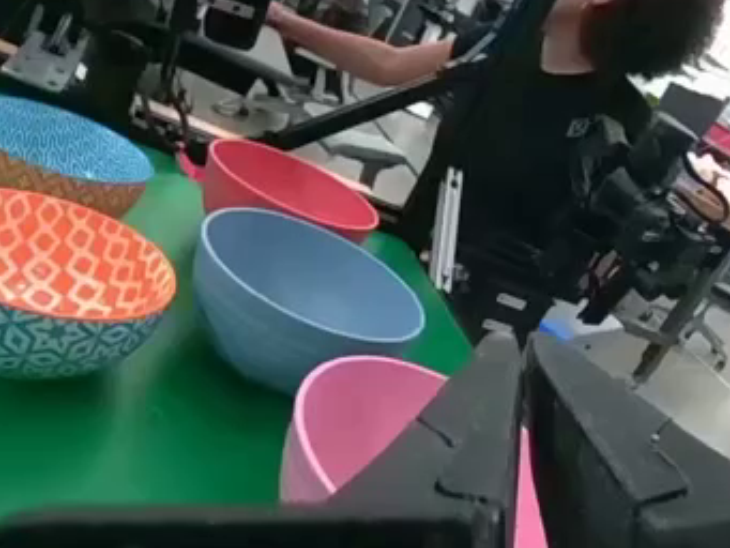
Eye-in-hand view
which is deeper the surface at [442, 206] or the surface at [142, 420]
the surface at [442, 206]
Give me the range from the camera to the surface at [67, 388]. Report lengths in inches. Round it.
15 inches
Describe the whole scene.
Several colourful bowls sit on a green surface, with dark gripper jaws reaching in from the lower right. Behind them, a person in a dark top stands among black equipment in a bright room.
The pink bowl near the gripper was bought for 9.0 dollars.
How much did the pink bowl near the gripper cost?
9.0 dollars
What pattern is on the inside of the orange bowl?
It has a repeating pattern of pale diamond-like outlines on orange.
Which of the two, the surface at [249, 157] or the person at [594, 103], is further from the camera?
the person at [594, 103]
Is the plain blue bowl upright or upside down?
Upright
